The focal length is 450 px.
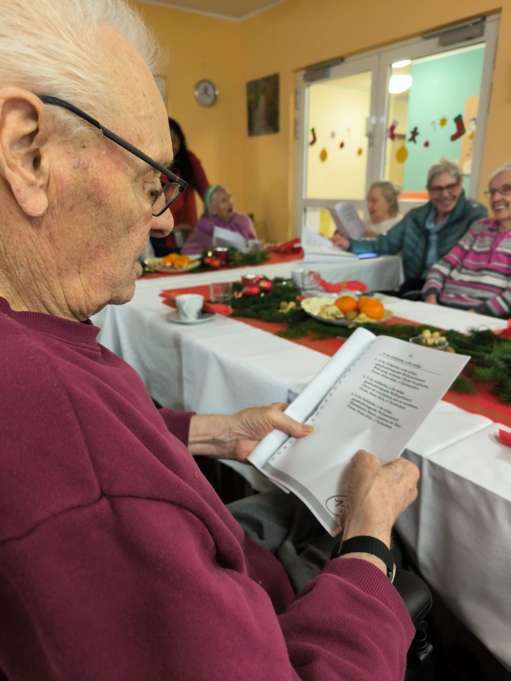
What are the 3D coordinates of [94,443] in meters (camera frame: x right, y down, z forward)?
(-0.14, 0.09, 0.39)

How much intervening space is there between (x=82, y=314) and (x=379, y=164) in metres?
4.42

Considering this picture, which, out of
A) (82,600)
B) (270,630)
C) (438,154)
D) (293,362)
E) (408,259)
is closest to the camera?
(82,600)

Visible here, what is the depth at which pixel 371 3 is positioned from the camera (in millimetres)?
3926

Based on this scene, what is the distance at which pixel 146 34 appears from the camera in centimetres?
61

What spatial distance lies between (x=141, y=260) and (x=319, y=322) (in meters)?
1.68

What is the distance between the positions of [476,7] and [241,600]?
421 centimetres

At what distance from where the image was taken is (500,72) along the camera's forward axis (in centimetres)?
327

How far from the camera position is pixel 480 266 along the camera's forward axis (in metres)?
2.32

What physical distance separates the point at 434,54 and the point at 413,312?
126 inches

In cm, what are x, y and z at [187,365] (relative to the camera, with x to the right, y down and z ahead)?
(-20, 7, 136)

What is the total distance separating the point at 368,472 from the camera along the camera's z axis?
71 centimetres

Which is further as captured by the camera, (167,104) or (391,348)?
(167,104)

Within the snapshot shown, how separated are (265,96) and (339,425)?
5356mm

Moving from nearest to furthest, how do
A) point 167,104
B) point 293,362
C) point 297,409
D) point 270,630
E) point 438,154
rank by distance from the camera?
point 270,630 → point 297,409 → point 293,362 → point 438,154 → point 167,104

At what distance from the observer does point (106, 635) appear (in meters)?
0.35

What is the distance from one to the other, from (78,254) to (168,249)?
12.3 feet

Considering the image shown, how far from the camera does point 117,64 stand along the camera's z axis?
491 mm

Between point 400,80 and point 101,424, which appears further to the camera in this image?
point 400,80

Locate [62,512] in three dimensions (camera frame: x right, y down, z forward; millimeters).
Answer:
(-148, 131, 346)

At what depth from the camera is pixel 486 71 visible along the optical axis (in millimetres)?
3385

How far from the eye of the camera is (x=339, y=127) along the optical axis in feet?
16.0

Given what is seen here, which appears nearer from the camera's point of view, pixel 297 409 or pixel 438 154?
pixel 297 409
